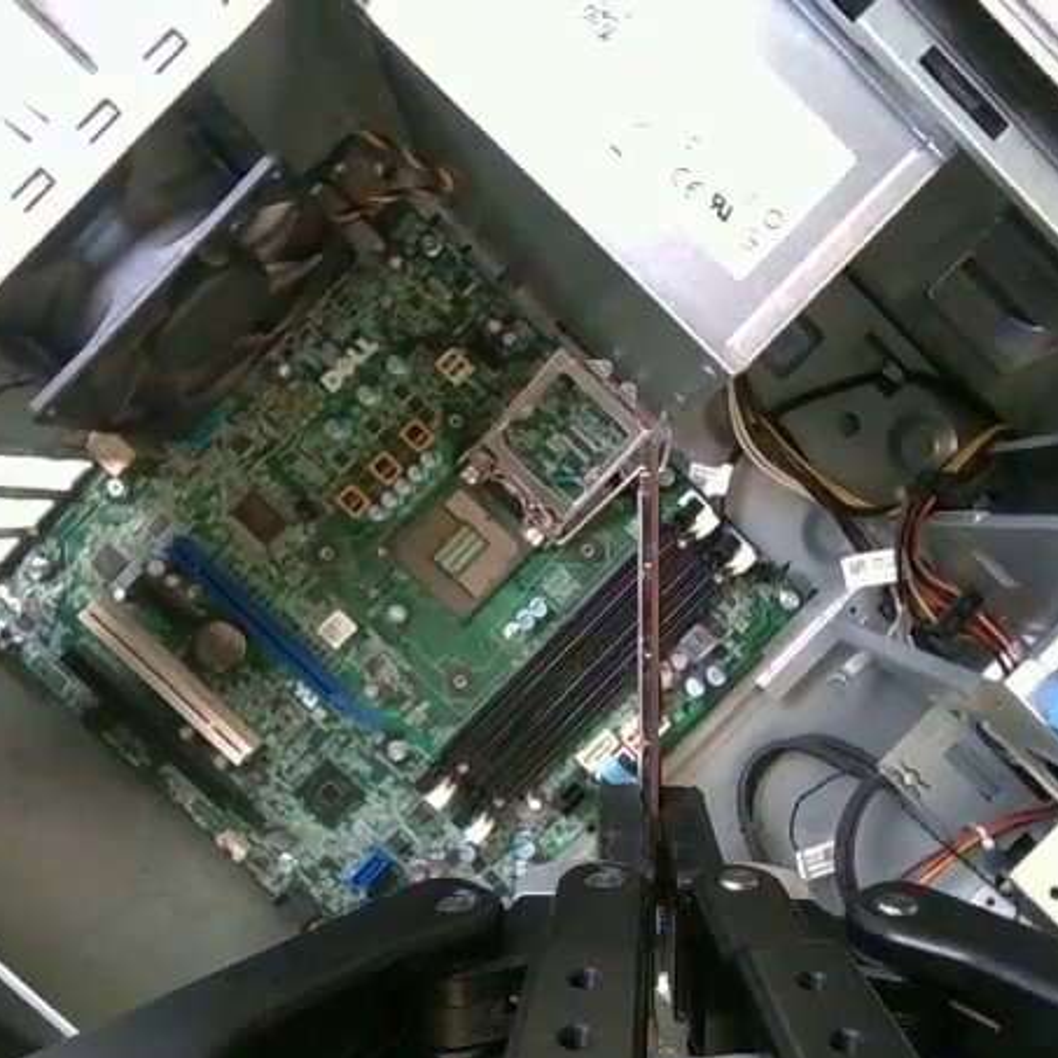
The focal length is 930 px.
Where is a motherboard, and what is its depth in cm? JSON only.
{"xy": [342, 613], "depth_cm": 37.7}
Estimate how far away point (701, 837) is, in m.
0.144
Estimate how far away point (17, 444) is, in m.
0.309
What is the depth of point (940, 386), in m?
0.384
